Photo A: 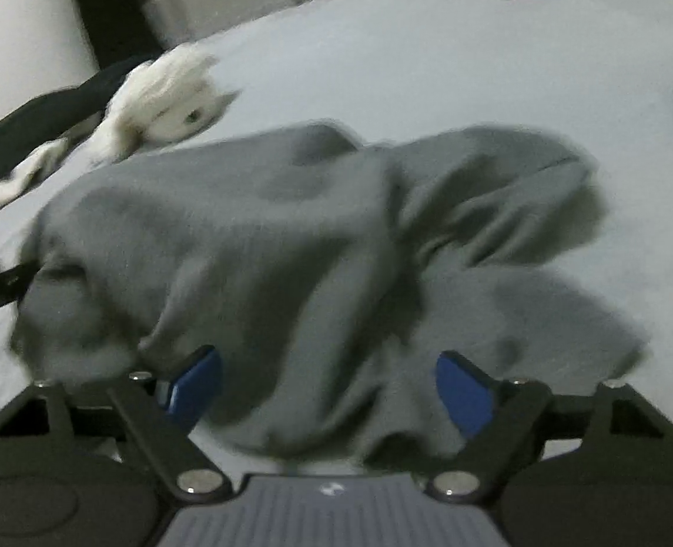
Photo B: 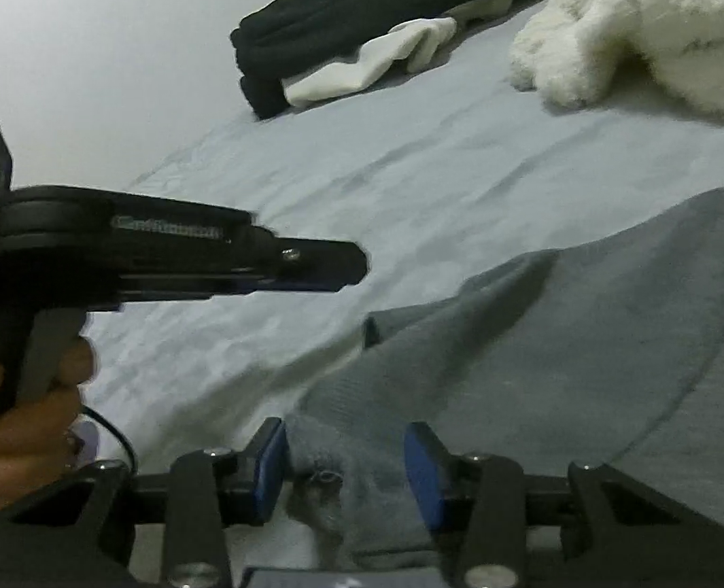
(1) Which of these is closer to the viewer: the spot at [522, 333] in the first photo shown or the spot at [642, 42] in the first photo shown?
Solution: spot at [522, 333] in the first photo shown
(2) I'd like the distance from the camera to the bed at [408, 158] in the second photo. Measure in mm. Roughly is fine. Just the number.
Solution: 310
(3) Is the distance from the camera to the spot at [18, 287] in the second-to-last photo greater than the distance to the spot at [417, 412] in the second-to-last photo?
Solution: Yes
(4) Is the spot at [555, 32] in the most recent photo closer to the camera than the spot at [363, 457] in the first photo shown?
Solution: No
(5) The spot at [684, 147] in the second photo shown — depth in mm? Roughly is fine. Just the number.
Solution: 189
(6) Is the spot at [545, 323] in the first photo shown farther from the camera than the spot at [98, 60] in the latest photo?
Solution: No
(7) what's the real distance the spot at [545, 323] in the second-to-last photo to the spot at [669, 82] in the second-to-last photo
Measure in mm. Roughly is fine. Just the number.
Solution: 310
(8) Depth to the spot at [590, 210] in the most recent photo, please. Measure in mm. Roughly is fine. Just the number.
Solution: 190
